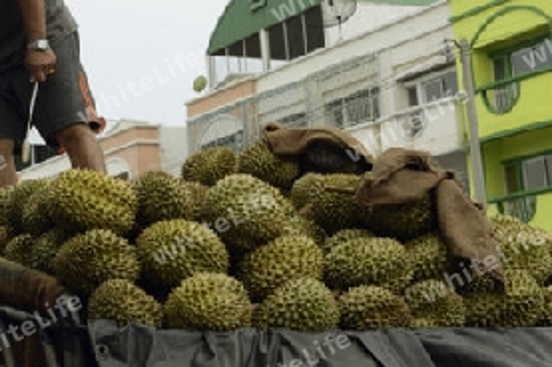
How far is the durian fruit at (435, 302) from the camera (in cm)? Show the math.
Endpoints: (404, 299), (463, 299)
True size ~ 17.8 cm
Apparent size = 463 - 404 = 59 px
Focal length ~ 1040 px
Distance = focal length * true size / apparent size = 1040 * 17.8 / 59 = 313.8 cm
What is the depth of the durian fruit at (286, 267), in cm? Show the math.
Endpoints: (239, 279), (321, 249)
True size ~ 26.4 cm
Apparent size = sqrt((321 - 239)**2 + (279 - 249)**2) = 87 px
Distance = focal length * true size / apparent size = 1040 * 26.4 / 87 = 315.6 cm
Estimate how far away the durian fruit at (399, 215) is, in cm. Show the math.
Endpoints: (364, 222), (434, 208)
True size ~ 23.7 cm
Apparent size = sqrt((434 - 364)**2 + (222 - 208)**2) = 71 px
Distance = focal length * true size / apparent size = 1040 * 23.7 / 71 = 347.2 cm
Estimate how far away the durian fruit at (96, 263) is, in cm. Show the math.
Endpoints: (54, 274), (134, 247)
True size ~ 24.0 cm
Apparent size = sqrt((134 - 54)**2 + (274 - 247)**2) = 84 px
Distance = focal length * true size / apparent size = 1040 * 24.0 / 84 = 297.1 cm
